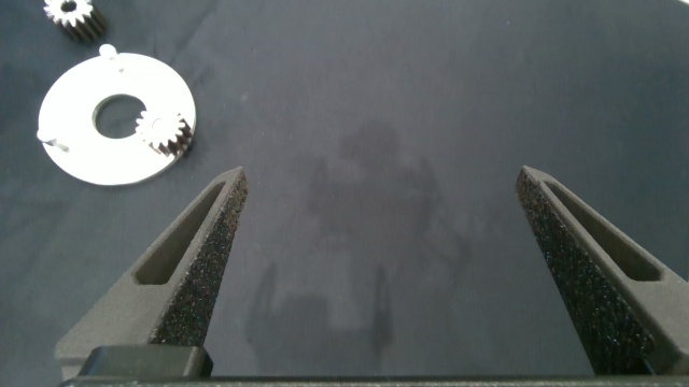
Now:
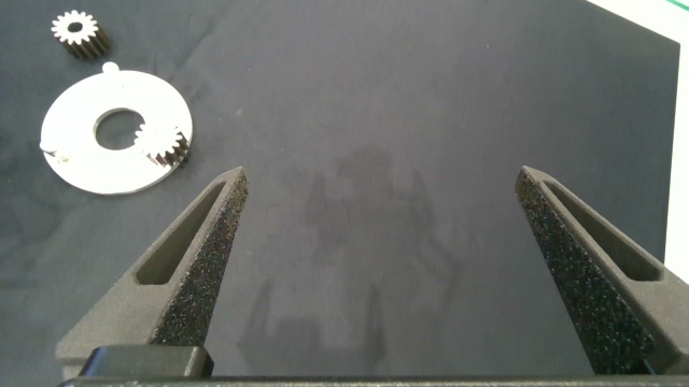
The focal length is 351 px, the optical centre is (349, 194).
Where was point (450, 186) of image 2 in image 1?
[466, 174]
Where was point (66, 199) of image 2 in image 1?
[67, 190]
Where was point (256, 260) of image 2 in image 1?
[265, 253]
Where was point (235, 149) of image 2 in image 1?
[241, 137]
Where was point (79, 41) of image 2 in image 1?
[73, 21]
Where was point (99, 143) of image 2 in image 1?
[99, 131]
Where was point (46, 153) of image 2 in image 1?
[44, 142]
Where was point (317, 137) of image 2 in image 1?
[326, 122]
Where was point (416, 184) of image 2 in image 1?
[430, 172]
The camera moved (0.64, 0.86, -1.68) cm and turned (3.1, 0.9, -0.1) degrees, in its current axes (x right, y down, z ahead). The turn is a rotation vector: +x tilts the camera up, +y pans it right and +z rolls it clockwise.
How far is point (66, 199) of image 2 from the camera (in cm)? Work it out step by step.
Match in image 1: (67, 190)
Lens distortion: small
Corrected for the turn = (67, 190) rotated by (-3.1, -0.9, 0.1) degrees = (58, 209)
Shift in y = 209 - 199 = 10 px
Pixels from centre = 209 - 194 = 15 px
Depth = (focal length * move down - pixels from centre * move ahead) / shift = (351 * 0.86 - 15 * (-1.68)) / 10 = (301.86 - (-25.2)) / 10 = 327.06 / 10 = 32.7 cm
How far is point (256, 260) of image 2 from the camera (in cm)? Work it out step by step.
Match in image 1: (265, 253)
Lens distortion: small
Corrected for the turn = (265, 253) rotated by (-3.1, -0.9, 0.1) degrees = (258, 273)
Shift in y = 273 - 260 = 13 px
Pixels from centre = 273 - 194 = 79 px
Depth = (focal length * move down - pixels from centre * move ahead) / shift = (351 * 0.86 - 79 * (-1.68)) / 13 = (301.86 - (-132.72)) / 13 = 434.58 / 13 = 33.4 cm
